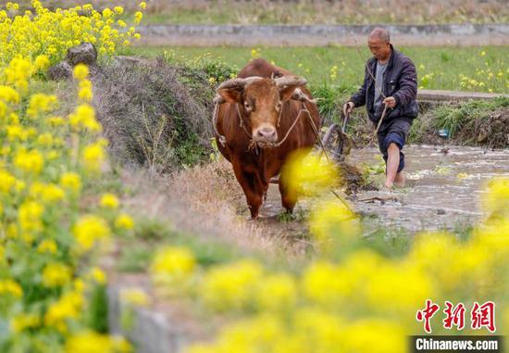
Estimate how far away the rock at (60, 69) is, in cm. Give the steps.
Opposite edges: (47, 70), (72, 70)
Real span ≈ 29.2 cm
Span in pixels = 72 - 47 = 25 px
Focal length ≈ 2290 px
Depth = focal length · real span / span in pixels = 2290 · 29.2 / 25 = 2674.7 cm
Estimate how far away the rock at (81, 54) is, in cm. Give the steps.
Opposite edges: (66, 54), (97, 54)
Real span ≈ 37.2 cm
Span in pixels = 97 - 66 = 31 px
Depth = focal length · real span / span in pixels = 2290 · 37.2 / 31 = 2748.0 cm
